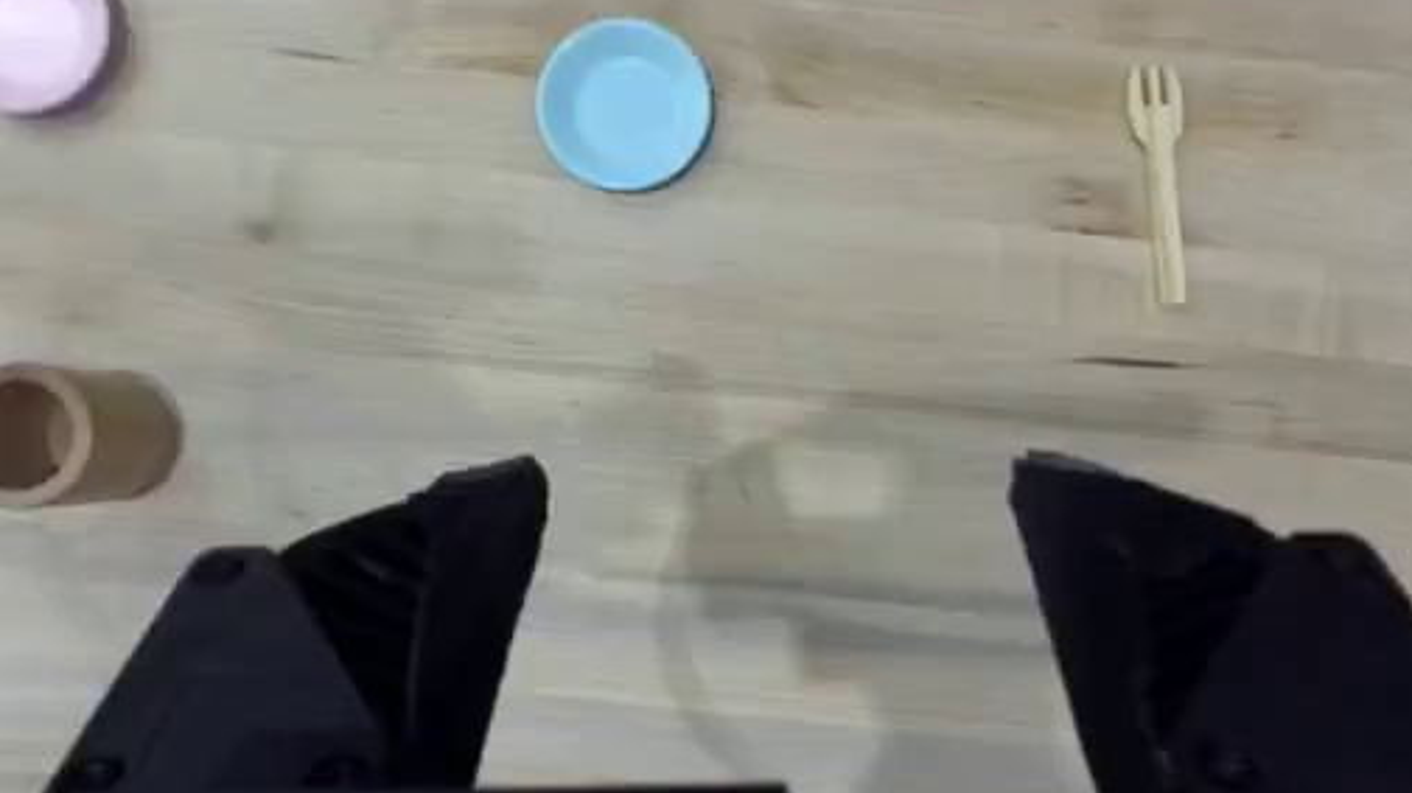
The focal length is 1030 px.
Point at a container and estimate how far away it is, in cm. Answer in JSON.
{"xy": [57, 438], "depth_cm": 44.3}
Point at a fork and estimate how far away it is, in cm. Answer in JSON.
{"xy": [1158, 175], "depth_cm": 47.9}
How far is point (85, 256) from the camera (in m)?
0.465
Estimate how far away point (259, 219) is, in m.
0.469
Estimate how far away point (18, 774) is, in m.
0.456
